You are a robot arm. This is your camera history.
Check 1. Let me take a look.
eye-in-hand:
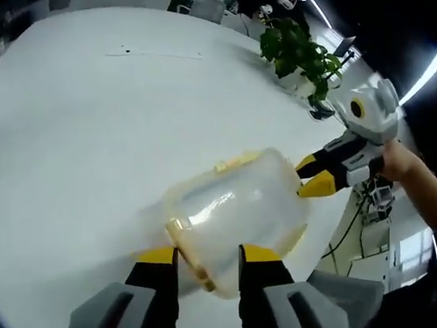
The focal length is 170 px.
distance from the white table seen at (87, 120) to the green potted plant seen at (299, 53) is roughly 24.8 inches
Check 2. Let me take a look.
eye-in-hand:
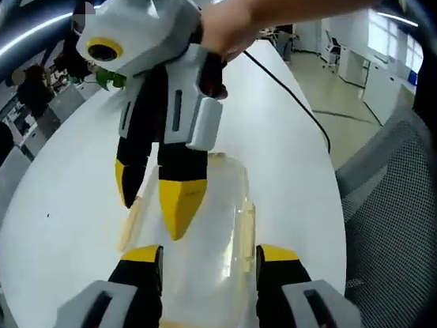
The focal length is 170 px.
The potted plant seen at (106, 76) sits 17.2 inches from the camera.
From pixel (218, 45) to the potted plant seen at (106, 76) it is 22.2 inches.
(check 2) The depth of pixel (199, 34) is 3.7 inches.
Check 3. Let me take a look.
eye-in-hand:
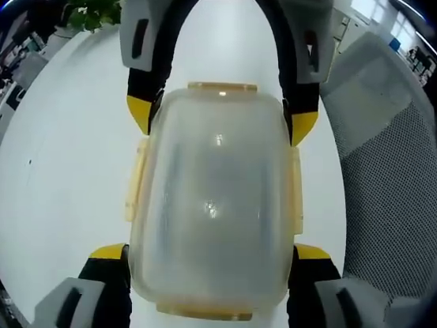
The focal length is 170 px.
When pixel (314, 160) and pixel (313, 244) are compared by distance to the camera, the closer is pixel (313, 244).
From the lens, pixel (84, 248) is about 5.7 inches away.
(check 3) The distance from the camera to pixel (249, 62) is 10.3 inches.
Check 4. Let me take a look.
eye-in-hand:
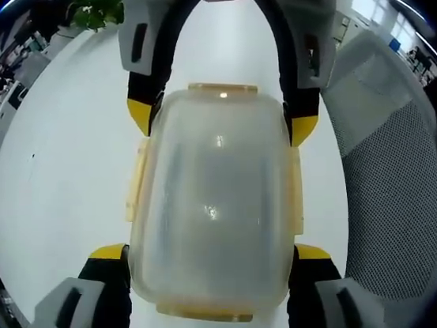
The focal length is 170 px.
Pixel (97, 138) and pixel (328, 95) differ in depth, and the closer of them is pixel (97, 138).
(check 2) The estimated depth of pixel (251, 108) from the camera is 14.8 inches.
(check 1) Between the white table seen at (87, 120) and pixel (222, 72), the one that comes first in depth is the white table seen at (87, 120).
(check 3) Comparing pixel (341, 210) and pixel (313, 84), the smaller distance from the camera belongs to pixel (313, 84).
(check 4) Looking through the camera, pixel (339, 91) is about 8.8 inches away.
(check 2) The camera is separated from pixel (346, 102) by 65.7 inches.
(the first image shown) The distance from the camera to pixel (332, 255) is 59.5 inches.
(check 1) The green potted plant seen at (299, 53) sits 17.3 inches from the camera.
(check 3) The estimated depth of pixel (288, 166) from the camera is 5.2 inches.
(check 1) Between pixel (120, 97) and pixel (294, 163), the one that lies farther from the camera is pixel (294, 163).
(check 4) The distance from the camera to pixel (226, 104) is 6.0 inches.
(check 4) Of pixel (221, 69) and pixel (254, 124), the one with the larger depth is pixel (221, 69).
